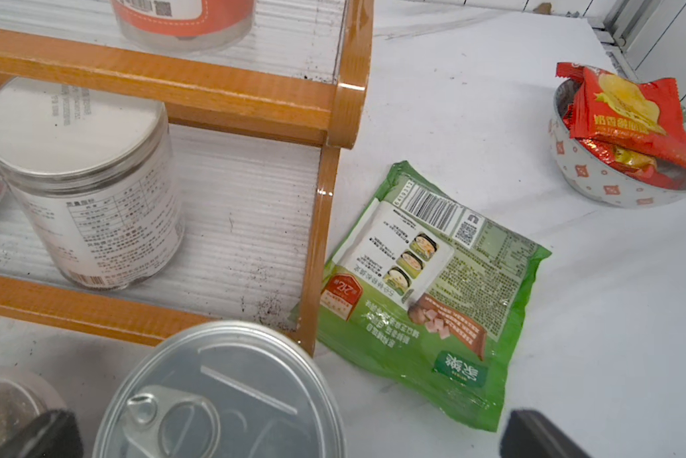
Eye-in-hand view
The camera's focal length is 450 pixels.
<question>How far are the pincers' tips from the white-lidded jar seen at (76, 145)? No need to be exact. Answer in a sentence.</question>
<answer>Measured at the fingertips, my distance to the white-lidded jar seen at (76, 145) is 17 centimetres.</answer>
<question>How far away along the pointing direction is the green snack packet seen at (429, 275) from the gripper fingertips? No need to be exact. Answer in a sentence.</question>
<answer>Along the tool axis, the green snack packet seen at (429, 275) sits beyond the tool tip by 18 centimetres.</answer>
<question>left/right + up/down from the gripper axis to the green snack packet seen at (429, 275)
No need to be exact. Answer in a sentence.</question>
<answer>The in-plane displacement from the gripper axis to the green snack packet seen at (429, 275) amounts to 9 centimetres to the right and 10 centimetres down.</answer>
